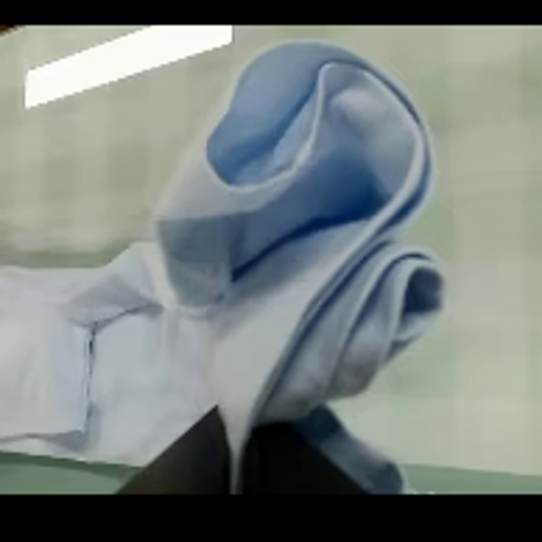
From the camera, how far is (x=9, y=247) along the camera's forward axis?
55.4cm

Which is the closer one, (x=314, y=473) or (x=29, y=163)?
(x=314, y=473)

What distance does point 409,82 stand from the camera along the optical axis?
0.397m

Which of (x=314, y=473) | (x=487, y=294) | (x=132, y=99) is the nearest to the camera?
(x=314, y=473)

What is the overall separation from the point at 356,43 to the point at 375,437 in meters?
0.246

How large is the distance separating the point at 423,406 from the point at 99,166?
1.022ft

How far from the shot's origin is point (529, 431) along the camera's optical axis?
344mm

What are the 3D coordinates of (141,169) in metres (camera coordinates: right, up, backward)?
(-0.100, 0.079, -0.491)

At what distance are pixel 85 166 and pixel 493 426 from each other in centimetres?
36.2

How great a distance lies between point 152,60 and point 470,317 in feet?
1.018

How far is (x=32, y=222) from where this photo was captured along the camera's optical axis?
1.781 ft

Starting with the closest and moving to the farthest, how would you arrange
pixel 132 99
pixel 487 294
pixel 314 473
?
pixel 314 473, pixel 487 294, pixel 132 99

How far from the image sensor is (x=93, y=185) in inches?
20.17

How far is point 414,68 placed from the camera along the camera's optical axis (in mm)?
395

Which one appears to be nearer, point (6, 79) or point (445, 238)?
point (445, 238)

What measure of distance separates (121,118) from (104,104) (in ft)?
0.076

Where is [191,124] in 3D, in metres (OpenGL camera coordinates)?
(-0.059, 0.108, -0.472)

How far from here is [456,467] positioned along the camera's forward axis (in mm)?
358

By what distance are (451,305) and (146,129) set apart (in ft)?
0.871

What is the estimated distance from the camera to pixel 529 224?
13.99 inches

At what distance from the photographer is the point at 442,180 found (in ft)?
1.248

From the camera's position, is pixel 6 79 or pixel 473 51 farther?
pixel 6 79

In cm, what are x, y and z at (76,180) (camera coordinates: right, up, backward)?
(-16.0, 7.5, -52.3)
